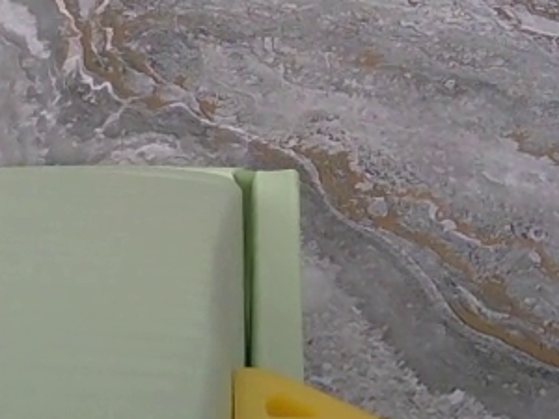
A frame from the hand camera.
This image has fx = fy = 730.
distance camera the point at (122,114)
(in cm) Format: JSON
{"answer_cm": 20.1}
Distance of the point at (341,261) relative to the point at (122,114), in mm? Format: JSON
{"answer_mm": 75}
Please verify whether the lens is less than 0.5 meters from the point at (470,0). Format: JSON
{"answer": true}
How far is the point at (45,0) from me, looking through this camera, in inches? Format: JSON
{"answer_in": 8.9}
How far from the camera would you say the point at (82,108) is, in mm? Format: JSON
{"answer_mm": 203}
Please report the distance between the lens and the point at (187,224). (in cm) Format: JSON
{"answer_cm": 11.6}
